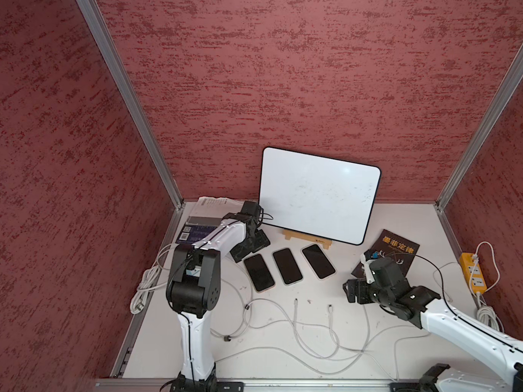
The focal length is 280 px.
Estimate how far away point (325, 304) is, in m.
0.93
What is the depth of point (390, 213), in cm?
122.3
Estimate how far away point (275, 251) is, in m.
1.06
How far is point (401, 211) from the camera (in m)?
1.22
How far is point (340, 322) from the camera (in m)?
0.89
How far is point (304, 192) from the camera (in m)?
1.00
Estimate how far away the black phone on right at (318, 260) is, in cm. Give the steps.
True size ~ 15.0 cm
Endpoints: (306, 245), (329, 276)
Apparent size = sqrt((329 - 306)**2 + (276 - 245)**2) = 39 px
Depth = focal length * true size / apparent size = 280 * 15.0 / 39 = 107.7 cm
